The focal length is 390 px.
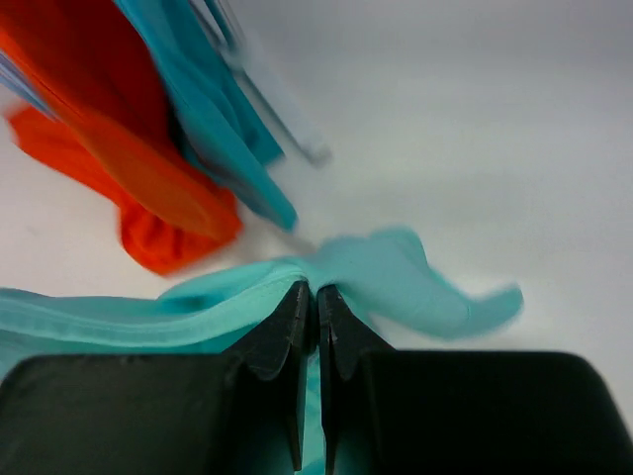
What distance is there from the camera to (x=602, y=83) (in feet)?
1.55

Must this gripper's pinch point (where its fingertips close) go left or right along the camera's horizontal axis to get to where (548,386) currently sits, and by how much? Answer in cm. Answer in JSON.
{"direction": "right", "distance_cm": 1.9}

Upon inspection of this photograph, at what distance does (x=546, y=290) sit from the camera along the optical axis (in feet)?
1.40

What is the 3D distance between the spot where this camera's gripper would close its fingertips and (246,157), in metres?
0.18

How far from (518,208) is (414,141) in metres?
0.15

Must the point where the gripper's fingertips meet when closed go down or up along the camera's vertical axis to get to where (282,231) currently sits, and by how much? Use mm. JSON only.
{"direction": "up", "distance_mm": 27}

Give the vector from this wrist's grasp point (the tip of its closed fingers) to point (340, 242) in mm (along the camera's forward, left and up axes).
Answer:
(317, -33, 13)

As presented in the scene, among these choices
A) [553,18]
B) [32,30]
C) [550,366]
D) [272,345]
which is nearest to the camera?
[550,366]

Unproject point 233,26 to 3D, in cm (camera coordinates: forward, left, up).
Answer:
(47.6, 9.7, 25.8)

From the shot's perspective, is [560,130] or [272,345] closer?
[272,345]

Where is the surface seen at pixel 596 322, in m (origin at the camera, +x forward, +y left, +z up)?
(0.412, -0.304, -0.092)

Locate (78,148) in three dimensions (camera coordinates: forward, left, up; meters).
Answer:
(0.534, 0.324, 0.120)

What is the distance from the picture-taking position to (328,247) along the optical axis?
0.47 meters

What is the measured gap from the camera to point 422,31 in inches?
20.49

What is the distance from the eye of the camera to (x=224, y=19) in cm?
45.5

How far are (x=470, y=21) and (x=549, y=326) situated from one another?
39.9 cm

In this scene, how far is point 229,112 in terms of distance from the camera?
32.6cm

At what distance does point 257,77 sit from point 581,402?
53.8 centimetres

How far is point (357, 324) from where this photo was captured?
0.10 meters

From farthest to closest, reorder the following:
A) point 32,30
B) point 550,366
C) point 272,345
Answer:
1. point 32,30
2. point 272,345
3. point 550,366

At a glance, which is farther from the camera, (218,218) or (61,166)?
(61,166)

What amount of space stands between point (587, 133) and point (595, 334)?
0.24m

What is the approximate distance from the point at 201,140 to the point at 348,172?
235mm

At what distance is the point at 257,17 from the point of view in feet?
1.83

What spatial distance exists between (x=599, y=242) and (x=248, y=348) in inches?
18.97

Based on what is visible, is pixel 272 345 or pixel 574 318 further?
pixel 574 318

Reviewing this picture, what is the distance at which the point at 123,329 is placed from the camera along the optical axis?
0.497 feet
